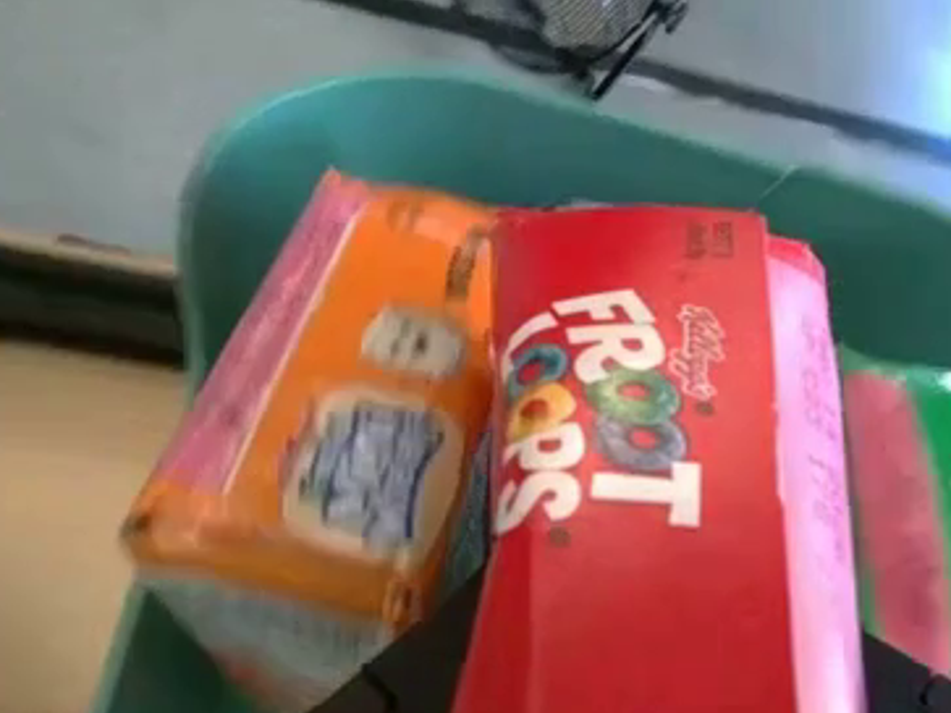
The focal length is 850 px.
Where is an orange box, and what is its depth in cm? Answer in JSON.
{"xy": [292, 520], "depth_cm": 10.0}
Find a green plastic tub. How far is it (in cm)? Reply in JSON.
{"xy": [944, 305], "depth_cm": 18.2}
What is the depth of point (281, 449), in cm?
10.5
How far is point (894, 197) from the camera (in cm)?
17.1
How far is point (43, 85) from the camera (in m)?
1.245
